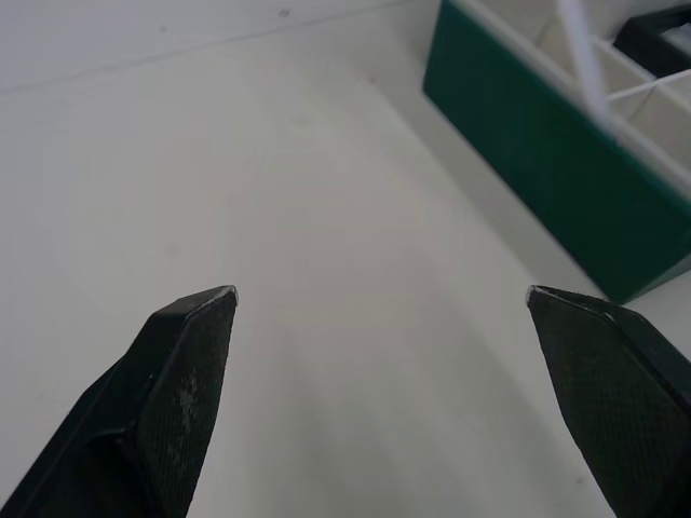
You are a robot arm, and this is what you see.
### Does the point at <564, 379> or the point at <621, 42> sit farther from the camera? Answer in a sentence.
The point at <621, 42> is further.

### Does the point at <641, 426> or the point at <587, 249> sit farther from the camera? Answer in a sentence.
The point at <587, 249> is further.

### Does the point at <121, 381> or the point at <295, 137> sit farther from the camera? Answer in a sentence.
The point at <295, 137> is further.

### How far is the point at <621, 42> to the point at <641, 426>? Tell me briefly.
32cm or so.

